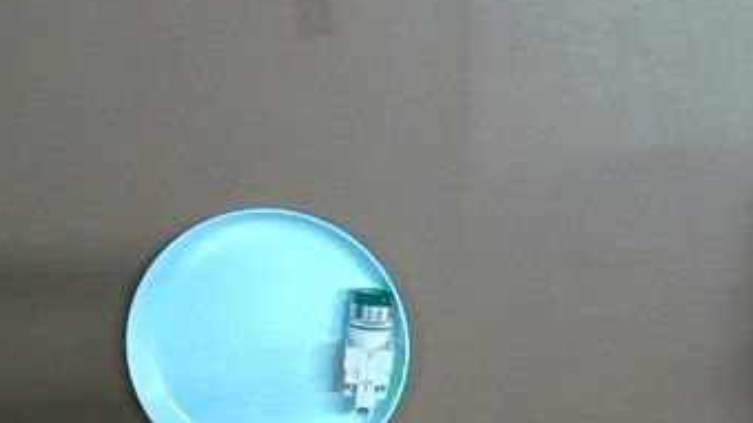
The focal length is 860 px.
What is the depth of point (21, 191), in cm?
55.7
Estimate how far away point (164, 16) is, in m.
0.536
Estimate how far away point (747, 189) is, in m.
0.556
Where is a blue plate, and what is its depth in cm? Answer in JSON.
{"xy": [233, 339], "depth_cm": 57.5}
